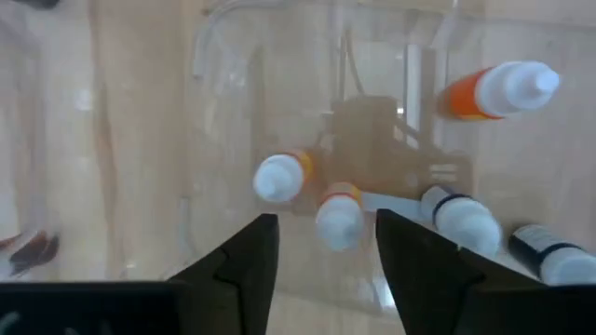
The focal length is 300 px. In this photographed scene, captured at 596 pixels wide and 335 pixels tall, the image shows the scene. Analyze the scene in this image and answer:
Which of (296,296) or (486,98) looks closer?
(486,98)

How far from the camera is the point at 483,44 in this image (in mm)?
130

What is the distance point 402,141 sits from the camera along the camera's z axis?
0.14 metres

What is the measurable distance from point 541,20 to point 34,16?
0.827ft

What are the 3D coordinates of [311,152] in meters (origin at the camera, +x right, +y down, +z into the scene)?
(0.007, -0.008, 0.151)

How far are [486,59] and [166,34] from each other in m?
0.16

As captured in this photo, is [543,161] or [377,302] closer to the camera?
[543,161]

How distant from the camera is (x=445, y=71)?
0.442ft

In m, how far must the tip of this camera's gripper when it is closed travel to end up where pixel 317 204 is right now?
0.04

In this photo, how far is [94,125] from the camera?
16.6 centimetres

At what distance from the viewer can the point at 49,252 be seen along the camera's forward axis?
0.18 m

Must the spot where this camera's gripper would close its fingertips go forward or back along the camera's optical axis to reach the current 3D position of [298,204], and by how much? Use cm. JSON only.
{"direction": "forward", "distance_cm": 4.7}

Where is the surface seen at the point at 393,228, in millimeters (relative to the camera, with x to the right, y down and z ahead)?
(28, 18, 89)

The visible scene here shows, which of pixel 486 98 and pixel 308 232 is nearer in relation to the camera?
pixel 486 98

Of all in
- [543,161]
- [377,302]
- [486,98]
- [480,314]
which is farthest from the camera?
[377,302]

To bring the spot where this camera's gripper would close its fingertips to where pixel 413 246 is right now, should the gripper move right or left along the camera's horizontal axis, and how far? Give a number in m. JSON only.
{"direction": "right", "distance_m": 0.019}

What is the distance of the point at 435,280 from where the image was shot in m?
0.07

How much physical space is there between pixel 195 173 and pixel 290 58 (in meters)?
0.08

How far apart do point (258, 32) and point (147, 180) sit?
100 millimetres

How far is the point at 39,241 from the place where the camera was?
0.18 metres

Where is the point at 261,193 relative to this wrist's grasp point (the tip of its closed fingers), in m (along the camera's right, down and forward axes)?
(-0.026, -0.009, 0.012)

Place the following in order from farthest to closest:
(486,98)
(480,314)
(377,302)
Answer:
(377,302) → (486,98) → (480,314)

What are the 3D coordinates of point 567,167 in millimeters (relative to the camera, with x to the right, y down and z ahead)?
(119, -1, 131)

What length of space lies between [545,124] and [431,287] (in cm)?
10.9

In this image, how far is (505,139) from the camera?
0.439ft

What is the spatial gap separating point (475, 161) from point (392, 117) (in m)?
0.04

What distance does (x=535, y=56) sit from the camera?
5.01 inches
